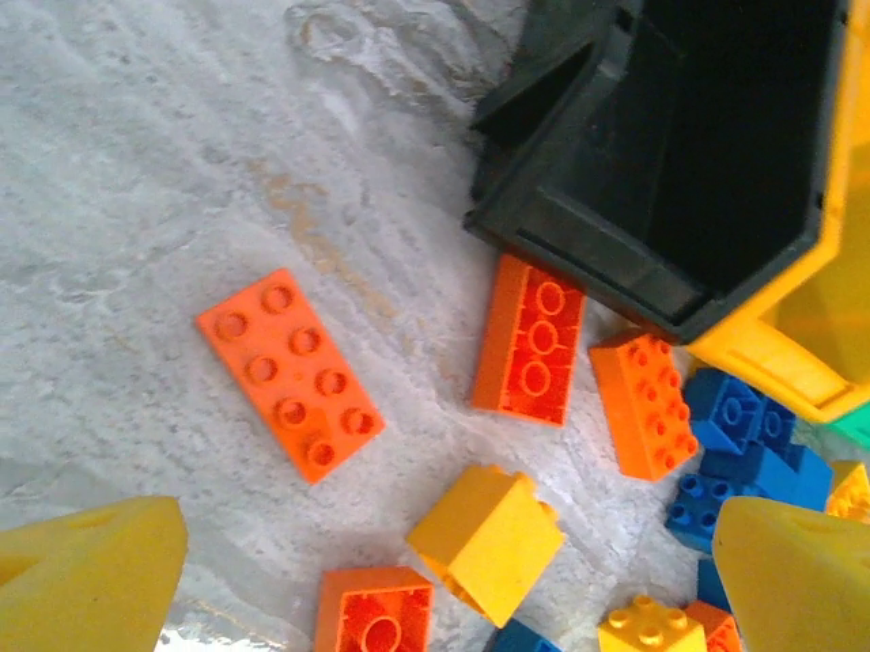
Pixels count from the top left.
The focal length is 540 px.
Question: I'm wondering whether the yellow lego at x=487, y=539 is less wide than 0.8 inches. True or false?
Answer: False

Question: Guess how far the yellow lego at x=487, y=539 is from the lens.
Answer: 7 inches

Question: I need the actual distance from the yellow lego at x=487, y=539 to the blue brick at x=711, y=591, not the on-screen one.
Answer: 6 inches

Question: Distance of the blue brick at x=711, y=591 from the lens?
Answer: 10 inches

